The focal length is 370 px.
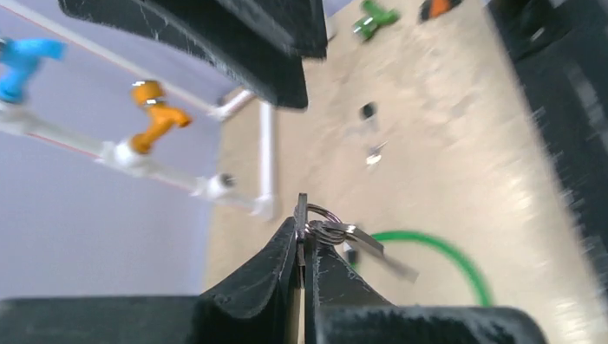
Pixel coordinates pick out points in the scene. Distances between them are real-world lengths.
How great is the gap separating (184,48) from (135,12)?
0.03 metres

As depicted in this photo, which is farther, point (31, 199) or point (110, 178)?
point (110, 178)

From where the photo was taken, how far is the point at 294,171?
2.512 feet

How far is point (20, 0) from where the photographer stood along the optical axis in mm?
722

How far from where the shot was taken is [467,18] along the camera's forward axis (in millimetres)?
580

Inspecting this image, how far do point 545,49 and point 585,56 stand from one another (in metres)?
0.05

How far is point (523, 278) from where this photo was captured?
397 millimetres

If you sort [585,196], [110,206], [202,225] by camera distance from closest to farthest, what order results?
[585,196] → [110,206] → [202,225]

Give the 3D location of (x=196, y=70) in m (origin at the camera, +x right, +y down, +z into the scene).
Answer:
(-0.289, -0.274, 1.022)

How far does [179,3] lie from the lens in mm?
157

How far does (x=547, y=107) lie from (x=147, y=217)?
76.2 cm

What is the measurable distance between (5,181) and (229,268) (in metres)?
0.42

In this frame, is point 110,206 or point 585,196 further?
point 110,206

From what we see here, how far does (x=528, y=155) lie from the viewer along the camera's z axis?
438 mm

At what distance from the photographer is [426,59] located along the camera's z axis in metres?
0.61

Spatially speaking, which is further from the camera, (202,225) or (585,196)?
(202,225)

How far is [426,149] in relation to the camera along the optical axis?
0.55 metres

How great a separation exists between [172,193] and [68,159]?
0.22 m

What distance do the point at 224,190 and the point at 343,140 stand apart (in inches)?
9.19

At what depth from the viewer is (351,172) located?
25.35 inches

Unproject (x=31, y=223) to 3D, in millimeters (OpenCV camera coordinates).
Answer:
(-467, 88, 664)

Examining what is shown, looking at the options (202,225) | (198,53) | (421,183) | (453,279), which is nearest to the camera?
(198,53)

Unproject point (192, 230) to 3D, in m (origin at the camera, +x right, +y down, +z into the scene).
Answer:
(-0.258, 0.138, 0.889)
